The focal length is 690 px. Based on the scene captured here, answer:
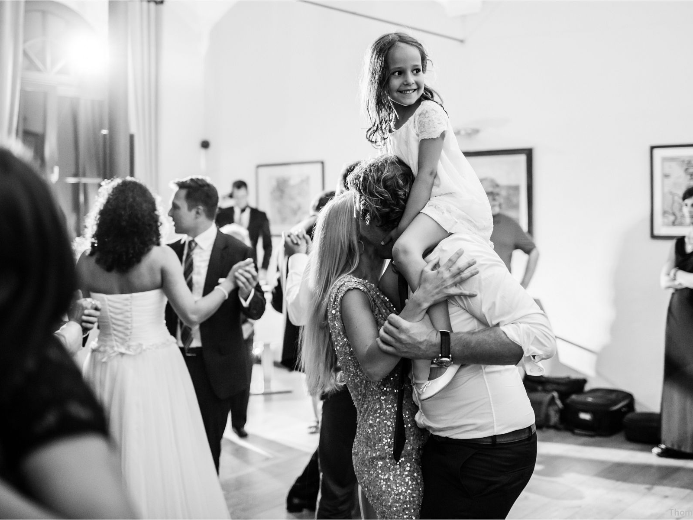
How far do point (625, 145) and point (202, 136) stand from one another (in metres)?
4.85

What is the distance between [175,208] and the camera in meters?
3.57

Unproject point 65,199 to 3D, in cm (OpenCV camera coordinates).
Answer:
(-254, -54, 623)

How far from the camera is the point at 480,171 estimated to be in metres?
6.47

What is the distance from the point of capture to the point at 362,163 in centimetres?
210

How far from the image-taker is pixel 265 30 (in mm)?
8078

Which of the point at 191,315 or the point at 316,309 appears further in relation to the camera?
the point at 191,315

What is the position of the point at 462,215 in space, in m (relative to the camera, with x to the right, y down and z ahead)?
(0.39, -0.15, 2.31)

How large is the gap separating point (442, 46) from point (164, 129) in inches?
128

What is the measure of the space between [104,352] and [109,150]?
391 centimetres

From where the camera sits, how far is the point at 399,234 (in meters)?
2.05

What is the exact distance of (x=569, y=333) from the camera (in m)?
6.17

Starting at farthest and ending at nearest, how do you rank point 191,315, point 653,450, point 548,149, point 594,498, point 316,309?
point 548,149 > point 653,450 > point 594,498 > point 191,315 > point 316,309

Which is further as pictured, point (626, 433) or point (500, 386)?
point (626, 433)

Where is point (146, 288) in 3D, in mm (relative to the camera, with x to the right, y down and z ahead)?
(-877, 124, 3027)

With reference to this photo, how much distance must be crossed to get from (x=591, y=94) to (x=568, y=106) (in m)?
0.22

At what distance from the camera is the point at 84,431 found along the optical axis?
1.99 ft

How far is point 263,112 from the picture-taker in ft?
27.0

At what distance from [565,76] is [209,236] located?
389 centimetres

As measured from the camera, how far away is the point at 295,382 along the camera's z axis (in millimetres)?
7504

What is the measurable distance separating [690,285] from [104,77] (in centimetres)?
537

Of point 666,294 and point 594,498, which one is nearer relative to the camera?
point 594,498

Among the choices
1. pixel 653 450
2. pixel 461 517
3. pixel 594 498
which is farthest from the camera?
pixel 653 450
